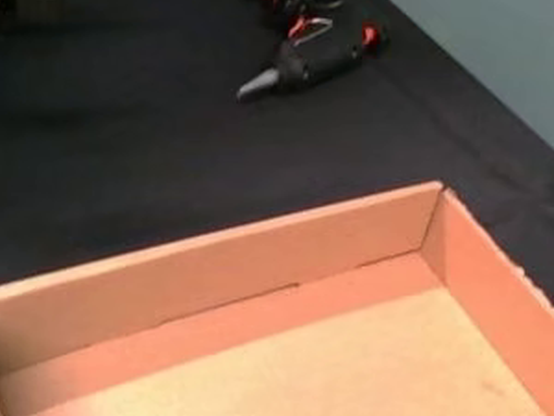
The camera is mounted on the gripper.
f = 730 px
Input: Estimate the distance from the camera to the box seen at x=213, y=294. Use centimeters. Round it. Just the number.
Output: 30
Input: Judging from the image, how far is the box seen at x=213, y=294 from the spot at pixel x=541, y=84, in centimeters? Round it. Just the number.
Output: 59
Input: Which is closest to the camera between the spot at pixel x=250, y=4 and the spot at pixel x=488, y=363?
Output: spot at pixel x=488, y=363
